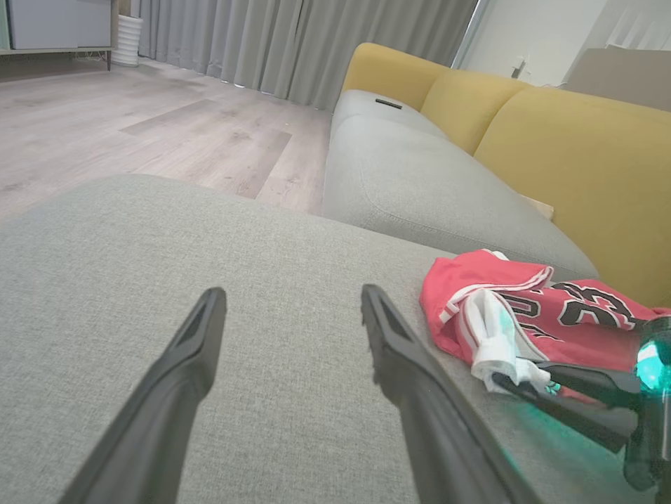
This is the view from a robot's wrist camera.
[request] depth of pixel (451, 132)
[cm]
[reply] roughly 197.1 centimeters
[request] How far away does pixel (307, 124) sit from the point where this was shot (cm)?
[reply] roughly 279.6 centimeters
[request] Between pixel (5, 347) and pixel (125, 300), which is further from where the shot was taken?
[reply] pixel (125, 300)
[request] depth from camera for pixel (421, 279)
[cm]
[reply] roughly 39.0 centimeters
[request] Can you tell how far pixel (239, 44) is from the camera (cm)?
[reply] roughly 333.2 centimeters
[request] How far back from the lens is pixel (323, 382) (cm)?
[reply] roughly 22.9 centimeters
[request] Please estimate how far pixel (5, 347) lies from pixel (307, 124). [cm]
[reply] roughly 283.4 centimeters
